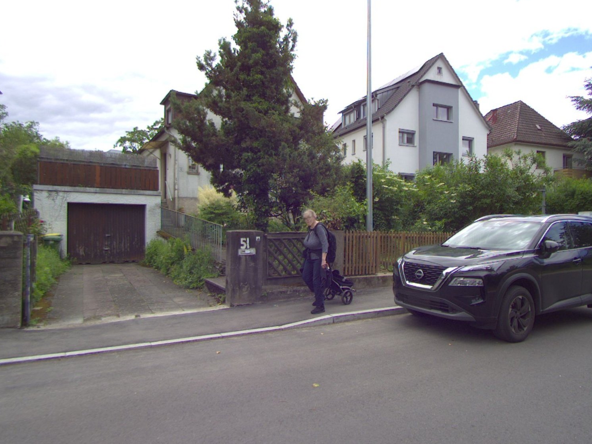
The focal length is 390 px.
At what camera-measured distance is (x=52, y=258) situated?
9579mm

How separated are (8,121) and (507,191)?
45318 mm

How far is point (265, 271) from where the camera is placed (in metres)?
7.19

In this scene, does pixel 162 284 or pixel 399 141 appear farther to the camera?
pixel 399 141

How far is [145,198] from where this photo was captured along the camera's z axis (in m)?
13.9

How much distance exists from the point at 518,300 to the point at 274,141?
21.7 feet

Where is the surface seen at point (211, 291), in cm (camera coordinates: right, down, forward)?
(-169, 131, 774)

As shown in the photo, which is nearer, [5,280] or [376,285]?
[5,280]

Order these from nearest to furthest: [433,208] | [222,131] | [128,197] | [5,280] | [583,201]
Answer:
[5,280], [222,131], [433,208], [128,197], [583,201]

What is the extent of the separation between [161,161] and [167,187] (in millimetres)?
2151

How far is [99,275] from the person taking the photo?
32.7 feet

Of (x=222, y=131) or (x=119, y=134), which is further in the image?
(x=119, y=134)

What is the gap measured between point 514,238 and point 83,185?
40.9ft

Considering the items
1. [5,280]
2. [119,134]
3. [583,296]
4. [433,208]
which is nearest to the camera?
[5,280]

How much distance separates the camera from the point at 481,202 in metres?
10.1

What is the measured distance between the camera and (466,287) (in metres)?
5.11

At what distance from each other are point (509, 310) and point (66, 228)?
42.2 ft

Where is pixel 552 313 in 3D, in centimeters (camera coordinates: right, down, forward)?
(444, 152, 688)

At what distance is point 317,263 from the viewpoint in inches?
250

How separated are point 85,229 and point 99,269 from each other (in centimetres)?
257

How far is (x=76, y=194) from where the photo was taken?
12712mm

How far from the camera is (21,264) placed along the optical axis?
5.33m

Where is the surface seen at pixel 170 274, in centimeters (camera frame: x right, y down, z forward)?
(-322, 130, 998)
